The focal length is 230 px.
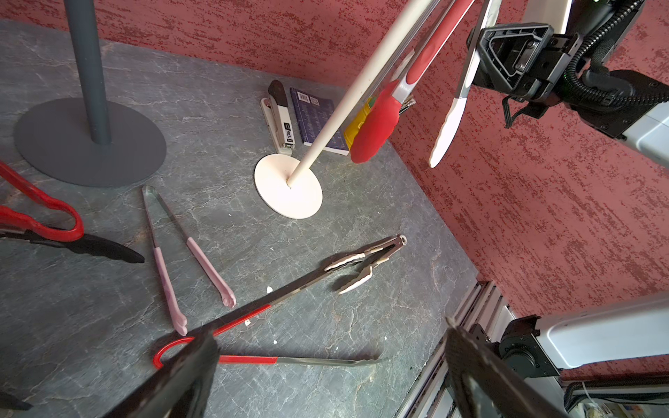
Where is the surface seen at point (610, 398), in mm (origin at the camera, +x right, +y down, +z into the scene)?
(654, 419, 549)

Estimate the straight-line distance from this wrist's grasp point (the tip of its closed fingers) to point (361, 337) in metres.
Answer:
0.32

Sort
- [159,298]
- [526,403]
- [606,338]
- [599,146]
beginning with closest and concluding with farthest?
[526,403] → [159,298] → [606,338] → [599,146]

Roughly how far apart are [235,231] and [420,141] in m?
0.67

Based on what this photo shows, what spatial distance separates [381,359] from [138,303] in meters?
0.34

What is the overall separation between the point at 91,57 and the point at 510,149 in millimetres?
816

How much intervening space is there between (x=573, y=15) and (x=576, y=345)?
413 millimetres

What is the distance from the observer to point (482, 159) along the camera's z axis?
2.215 ft

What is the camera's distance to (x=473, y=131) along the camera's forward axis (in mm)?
678

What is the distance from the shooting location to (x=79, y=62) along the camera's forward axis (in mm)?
231

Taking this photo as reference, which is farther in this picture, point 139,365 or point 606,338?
point 606,338

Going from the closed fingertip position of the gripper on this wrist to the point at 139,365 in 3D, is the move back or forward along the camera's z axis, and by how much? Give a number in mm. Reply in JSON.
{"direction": "forward", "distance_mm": 134}

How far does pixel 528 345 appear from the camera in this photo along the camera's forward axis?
36.6cm

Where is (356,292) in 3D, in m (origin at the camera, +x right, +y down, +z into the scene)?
(0.044, 0.141, 0.417)

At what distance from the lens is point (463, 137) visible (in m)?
0.70

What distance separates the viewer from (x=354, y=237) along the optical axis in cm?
48.4

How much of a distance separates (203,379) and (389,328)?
15.37 inches

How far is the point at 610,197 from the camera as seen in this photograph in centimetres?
52.0

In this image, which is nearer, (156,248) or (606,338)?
(156,248)

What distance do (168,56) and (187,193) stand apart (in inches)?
11.54

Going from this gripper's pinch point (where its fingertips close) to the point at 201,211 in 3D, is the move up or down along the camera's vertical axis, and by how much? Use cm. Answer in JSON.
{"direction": "up", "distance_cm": 4.5}

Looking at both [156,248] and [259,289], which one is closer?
[156,248]

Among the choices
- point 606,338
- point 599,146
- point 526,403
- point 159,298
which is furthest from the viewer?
point 599,146

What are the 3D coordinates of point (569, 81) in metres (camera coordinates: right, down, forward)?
(0.300, -0.149, 0.296)

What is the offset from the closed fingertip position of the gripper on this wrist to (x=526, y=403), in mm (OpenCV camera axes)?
(49, -4, -36)

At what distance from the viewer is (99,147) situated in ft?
0.99

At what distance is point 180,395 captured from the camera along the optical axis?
2.90 inches
